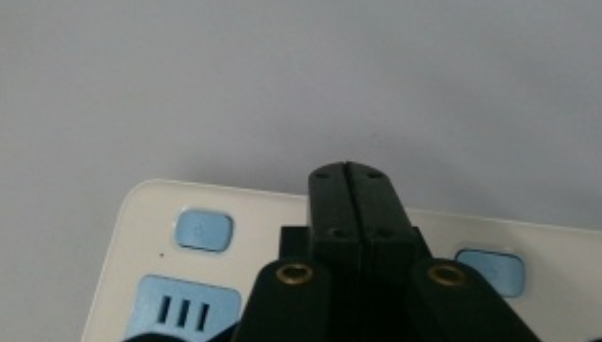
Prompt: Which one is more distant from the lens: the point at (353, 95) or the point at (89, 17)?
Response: The point at (89, 17).

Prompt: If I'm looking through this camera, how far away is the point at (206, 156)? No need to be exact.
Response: 18 cm.

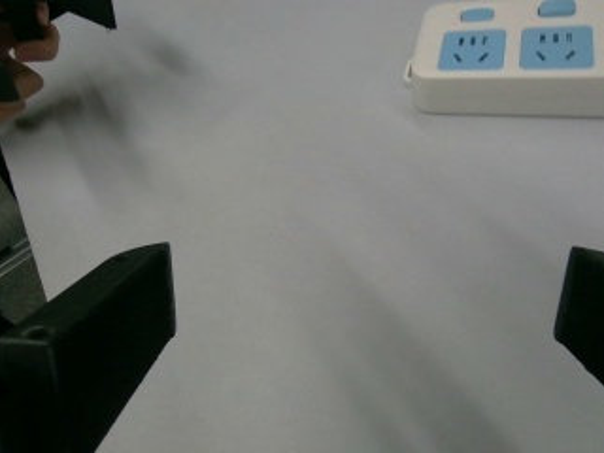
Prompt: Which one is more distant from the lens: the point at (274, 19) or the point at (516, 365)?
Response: The point at (274, 19).

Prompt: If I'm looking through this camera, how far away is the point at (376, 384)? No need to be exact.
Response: 18 cm.

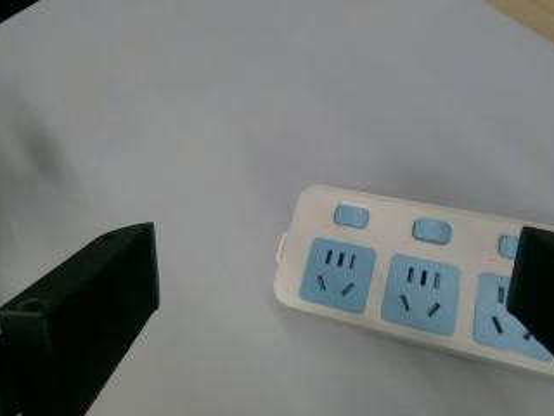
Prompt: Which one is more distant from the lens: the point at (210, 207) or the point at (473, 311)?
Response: The point at (210, 207).

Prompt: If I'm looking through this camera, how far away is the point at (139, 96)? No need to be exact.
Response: 31 cm.

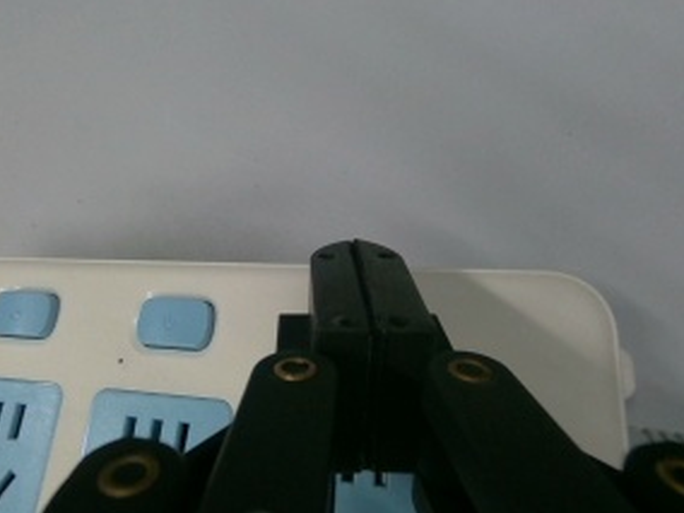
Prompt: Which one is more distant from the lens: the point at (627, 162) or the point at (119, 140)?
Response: The point at (119, 140).

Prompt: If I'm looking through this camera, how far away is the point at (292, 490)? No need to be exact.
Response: 5 cm.

